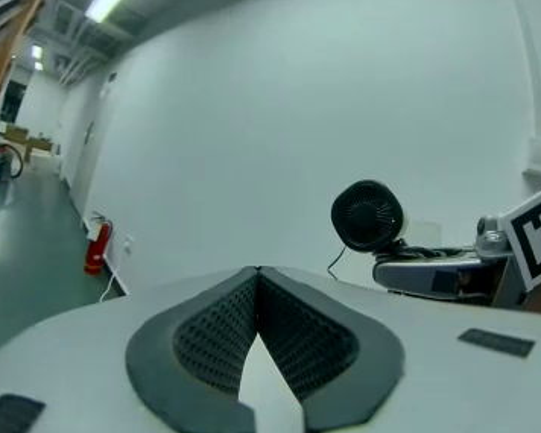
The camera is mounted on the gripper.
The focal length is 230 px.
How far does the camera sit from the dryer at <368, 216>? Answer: 9.0 inches
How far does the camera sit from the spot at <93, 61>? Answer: 106.4 inches
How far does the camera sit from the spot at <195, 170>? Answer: 42.8 inches
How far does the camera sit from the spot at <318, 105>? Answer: 29.2 inches
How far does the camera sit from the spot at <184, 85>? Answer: 47.5 inches
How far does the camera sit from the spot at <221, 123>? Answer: 39.5 inches
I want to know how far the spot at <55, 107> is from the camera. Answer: 142.0 inches
